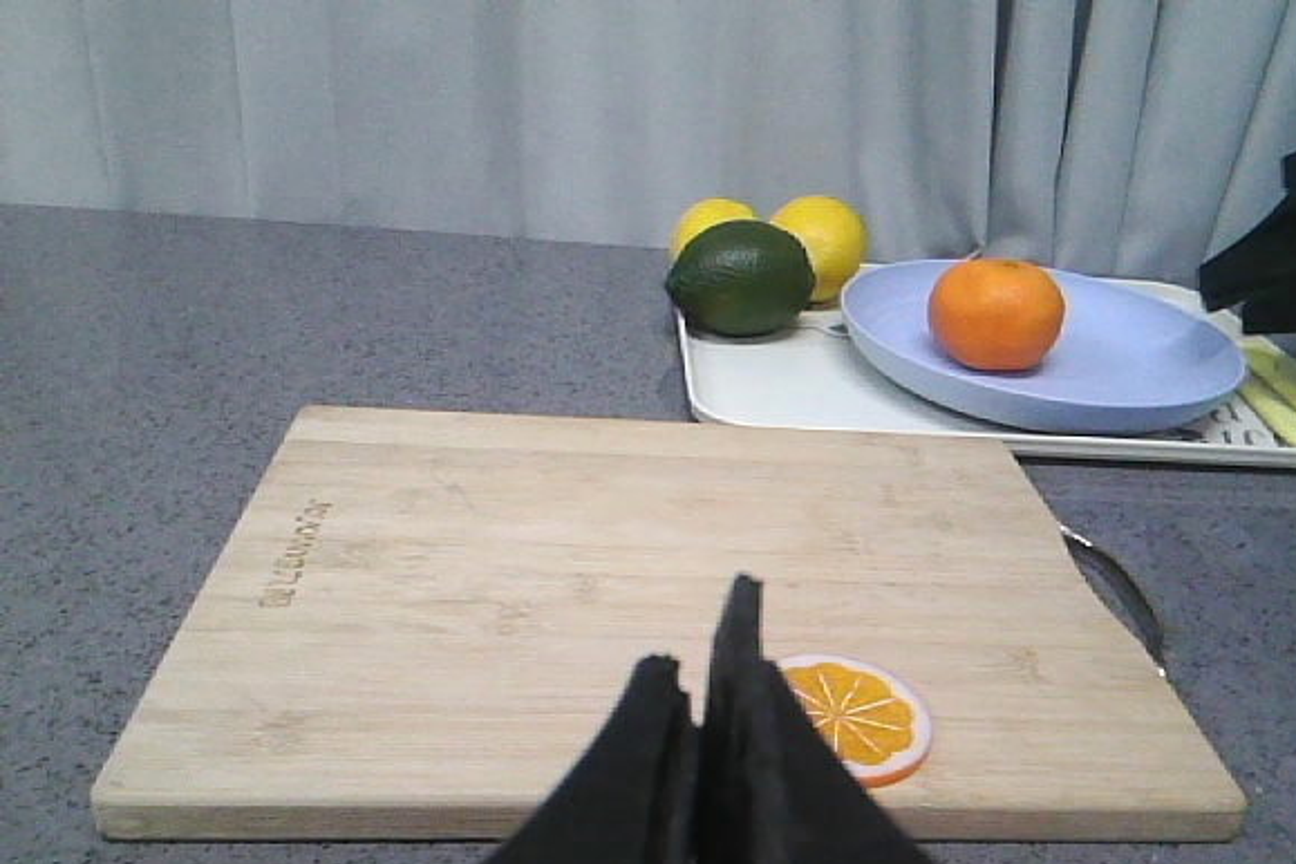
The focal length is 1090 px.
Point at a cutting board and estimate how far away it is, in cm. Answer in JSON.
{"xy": [430, 605], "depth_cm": 37.8}
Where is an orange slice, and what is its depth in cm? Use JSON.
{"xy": [862, 710], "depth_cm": 34.4}
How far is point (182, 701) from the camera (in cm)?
32.6
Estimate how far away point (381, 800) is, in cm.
30.2
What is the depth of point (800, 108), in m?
0.773
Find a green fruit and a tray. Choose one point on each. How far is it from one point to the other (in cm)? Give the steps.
Green fruit: pixel (739, 280), depth: about 62.2 cm
Tray: pixel (797, 379), depth: about 61.9 cm
Gap in the image plane: about 6.5 cm
Depth gap = 62.2 - 61.9 = 0.3 cm
Straight-line distance = sqrt(gap in the image plane^2 + depth gap^2) = sqrt(6.5^2 + 0.3^2) = 6.5 cm
